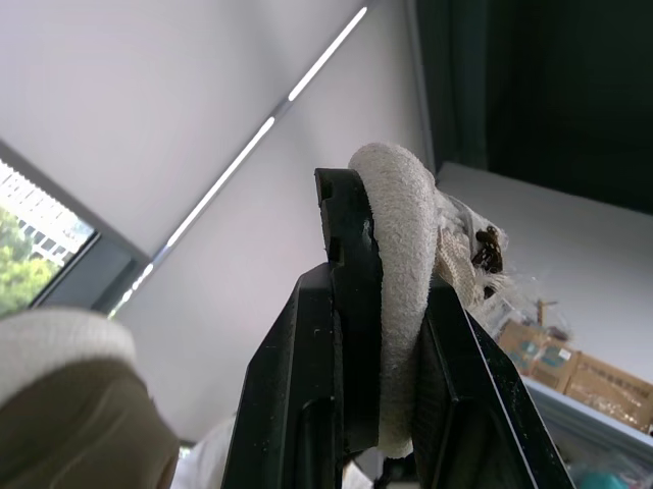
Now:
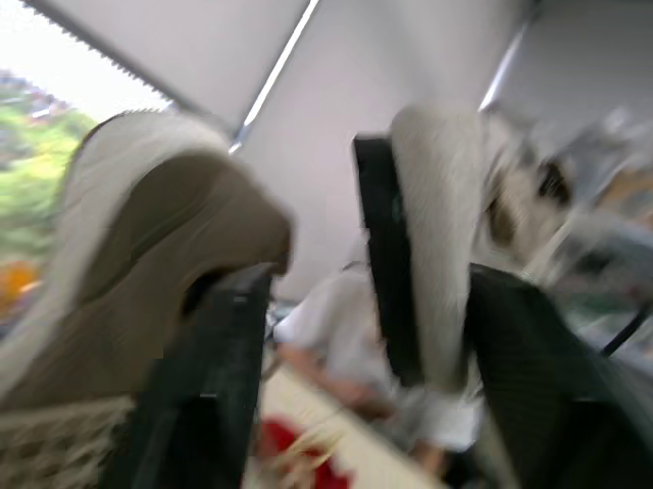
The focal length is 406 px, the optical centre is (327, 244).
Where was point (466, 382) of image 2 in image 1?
on the gripper
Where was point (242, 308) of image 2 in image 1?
on the gripper
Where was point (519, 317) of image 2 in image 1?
on the gripper
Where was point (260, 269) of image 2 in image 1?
on the gripper
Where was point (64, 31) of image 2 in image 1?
out of view
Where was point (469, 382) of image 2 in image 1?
on the gripper
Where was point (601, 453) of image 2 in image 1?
on the gripper
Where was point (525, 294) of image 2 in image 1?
on the gripper
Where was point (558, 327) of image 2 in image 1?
on the gripper
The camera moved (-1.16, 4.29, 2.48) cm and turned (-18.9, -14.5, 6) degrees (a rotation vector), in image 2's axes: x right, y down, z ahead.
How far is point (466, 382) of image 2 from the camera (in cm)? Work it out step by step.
Same point in image 1: it moves with the camera, so can't triangulate
Estimated depth ~ 9.3 cm
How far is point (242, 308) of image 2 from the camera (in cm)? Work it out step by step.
Same point in image 1: it moves with the camera, so can't triangulate
Estimated depth ~ 8.1 cm
